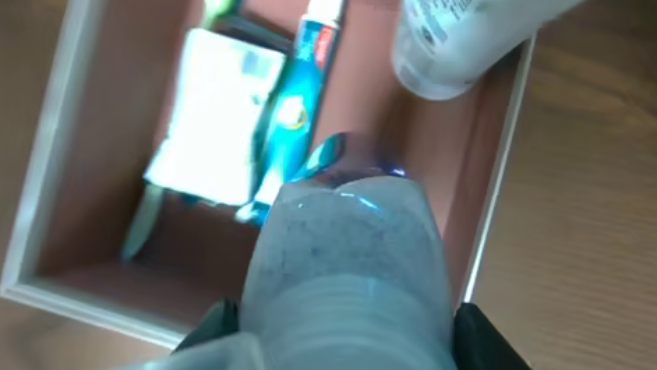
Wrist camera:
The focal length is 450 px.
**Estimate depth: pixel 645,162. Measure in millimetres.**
about 256 millimetres

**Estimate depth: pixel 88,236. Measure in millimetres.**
about 245 millimetres

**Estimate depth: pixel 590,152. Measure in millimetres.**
about 260 millimetres

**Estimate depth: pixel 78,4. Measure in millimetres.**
about 203 millimetres

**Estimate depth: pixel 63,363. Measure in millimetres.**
about 301 millimetres

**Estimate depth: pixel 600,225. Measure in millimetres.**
about 259 millimetres

